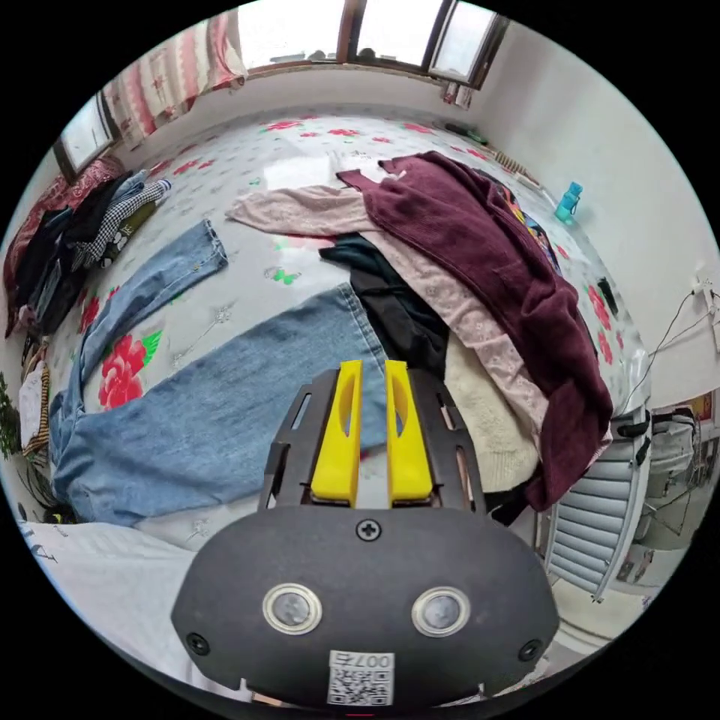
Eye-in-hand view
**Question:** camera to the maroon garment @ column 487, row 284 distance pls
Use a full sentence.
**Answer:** The maroon garment @ column 487, row 284 lies at roughly 0.24 metres from the camera.

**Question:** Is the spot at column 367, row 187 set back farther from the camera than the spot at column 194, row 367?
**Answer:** yes

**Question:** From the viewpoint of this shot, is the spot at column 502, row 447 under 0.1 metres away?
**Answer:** no

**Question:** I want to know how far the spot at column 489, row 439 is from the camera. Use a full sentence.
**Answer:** The camera sees the spot at column 489, row 439 at a depth of 0.24 metres.

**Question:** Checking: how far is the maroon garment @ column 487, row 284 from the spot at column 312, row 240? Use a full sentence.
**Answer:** The spot at column 312, row 240 lies at a distance from the maroon garment @ column 487, row 284 of about 0.31 metres.

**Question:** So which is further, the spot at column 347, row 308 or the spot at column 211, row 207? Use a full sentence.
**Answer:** As for the spot at column 347, row 308 and the spot at column 211, row 207, the farther away is the spot at column 211, row 207.

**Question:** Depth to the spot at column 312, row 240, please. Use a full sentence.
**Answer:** The camera is separated from the spot at column 312, row 240 by 0.34 metres.

